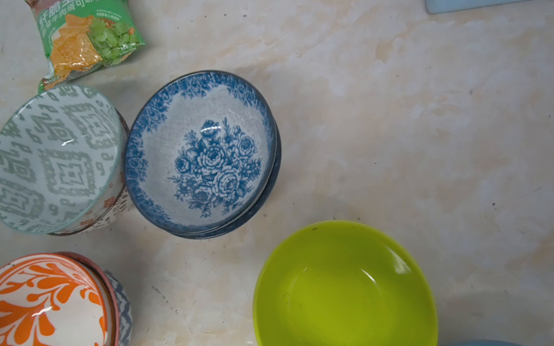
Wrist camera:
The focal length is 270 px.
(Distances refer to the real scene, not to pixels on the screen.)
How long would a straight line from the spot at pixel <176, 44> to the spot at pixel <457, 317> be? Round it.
~35 centimeters
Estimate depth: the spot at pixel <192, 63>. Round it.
~30 centimeters
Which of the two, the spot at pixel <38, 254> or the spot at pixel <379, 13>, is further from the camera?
the spot at pixel <379, 13>
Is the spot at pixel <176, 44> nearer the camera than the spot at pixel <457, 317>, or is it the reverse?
the spot at pixel <457, 317>
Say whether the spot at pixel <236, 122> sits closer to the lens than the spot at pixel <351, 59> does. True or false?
true
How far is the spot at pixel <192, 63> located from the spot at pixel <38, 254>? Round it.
~22 centimeters
